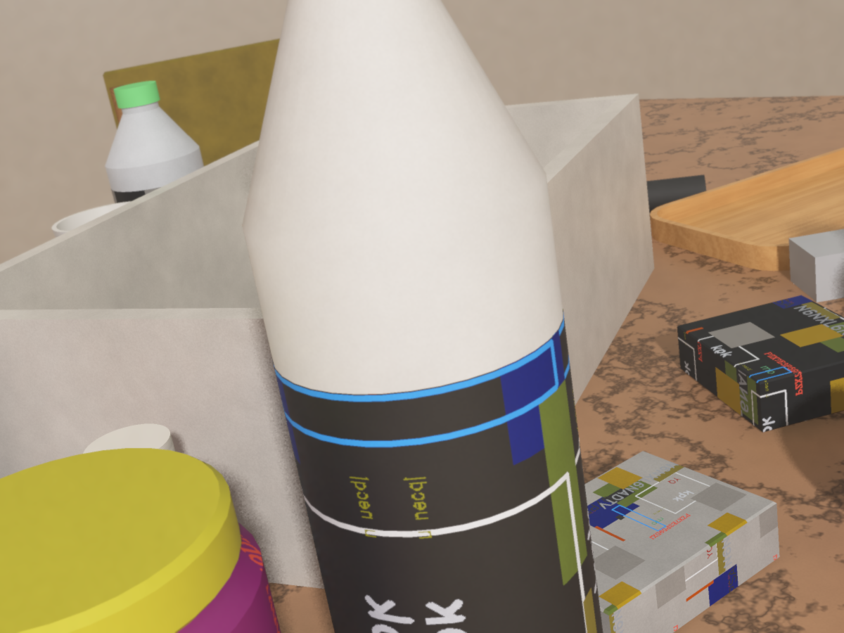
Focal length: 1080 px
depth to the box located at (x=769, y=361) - 0.514 m.
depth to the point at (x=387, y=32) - 0.235 m.
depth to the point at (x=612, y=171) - 0.635 m.
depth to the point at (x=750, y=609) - 0.387 m.
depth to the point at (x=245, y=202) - 0.728 m.
